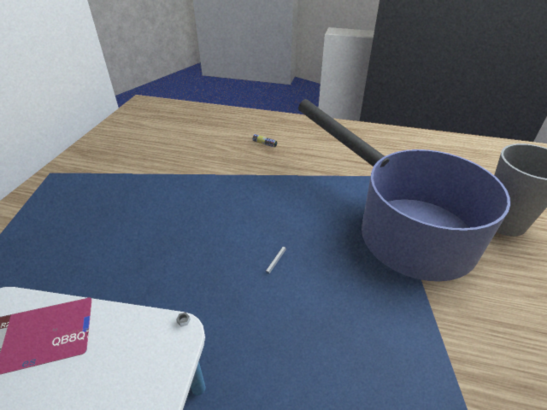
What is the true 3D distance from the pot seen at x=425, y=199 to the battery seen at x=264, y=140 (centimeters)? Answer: about 31.5 centimetres
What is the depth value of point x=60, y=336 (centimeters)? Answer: about 29.8 centimetres
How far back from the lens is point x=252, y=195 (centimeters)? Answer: about 61.6 centimetres
